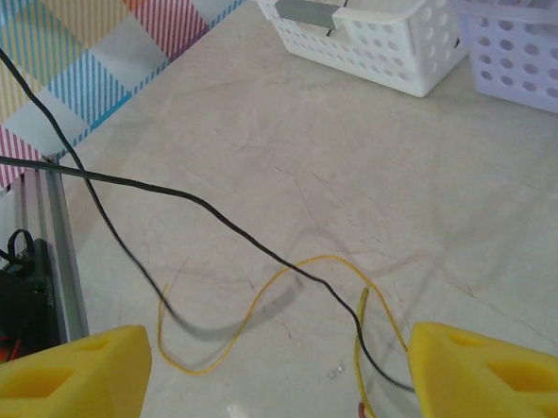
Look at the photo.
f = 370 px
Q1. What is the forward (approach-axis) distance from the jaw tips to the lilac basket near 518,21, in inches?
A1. 6.1 inches more.

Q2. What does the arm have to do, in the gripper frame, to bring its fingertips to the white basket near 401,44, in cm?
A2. In the end effector's own frame, reaching the white basket near 401,44 takes a move of 9.0 centimeters right, 5.8 centimeters up and 21.8 centimeters forward.

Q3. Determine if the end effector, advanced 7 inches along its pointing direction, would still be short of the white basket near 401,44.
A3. Yes

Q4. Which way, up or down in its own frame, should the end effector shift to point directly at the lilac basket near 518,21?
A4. In the tool frame, pointing straight at the lilac basket near 518,21 requires the gripper to move up.

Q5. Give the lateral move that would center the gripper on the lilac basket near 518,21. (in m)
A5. Roughly 0.131 meters right for the lilac basket near 518,21.

